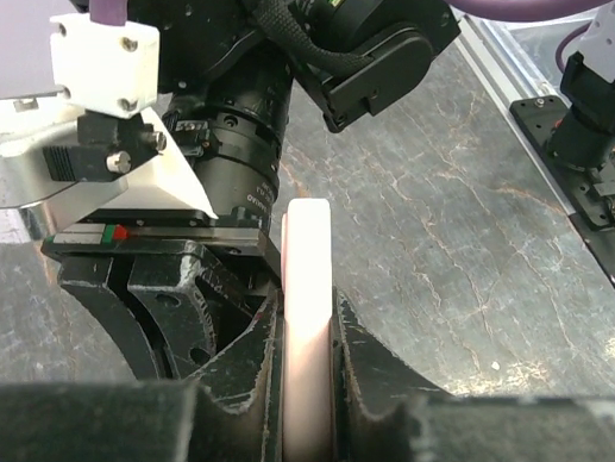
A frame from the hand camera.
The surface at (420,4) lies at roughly 8.1 in from the camera.
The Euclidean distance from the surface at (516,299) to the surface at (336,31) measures 13.3 in.
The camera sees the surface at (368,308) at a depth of 17.2 in.
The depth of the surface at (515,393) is 15.4 in.
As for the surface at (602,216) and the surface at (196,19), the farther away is the surface at (602,216).
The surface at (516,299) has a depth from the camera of 17.4 in.
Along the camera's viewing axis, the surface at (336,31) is 8.2 in out.
